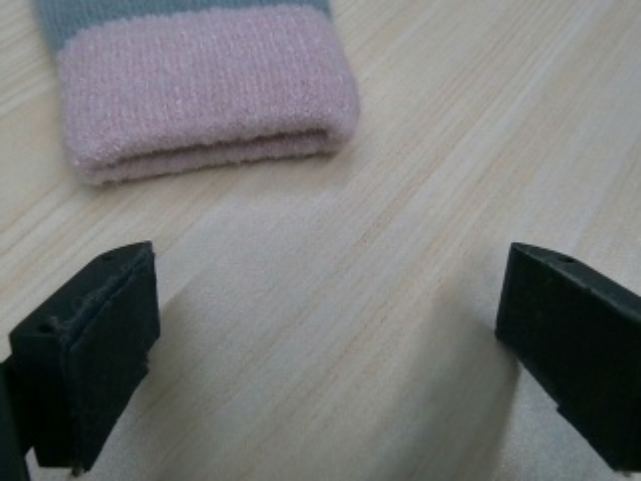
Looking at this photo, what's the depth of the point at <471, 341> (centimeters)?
Its depth is about 10.5 cm.
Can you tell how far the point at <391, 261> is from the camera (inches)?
About 4.5 in.
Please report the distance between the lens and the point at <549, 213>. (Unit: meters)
Depth: 0.123 m.
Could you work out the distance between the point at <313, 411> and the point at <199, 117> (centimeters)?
Close to 7.6 cm.
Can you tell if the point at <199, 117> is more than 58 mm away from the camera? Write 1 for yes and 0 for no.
1
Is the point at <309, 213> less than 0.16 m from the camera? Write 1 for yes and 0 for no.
1
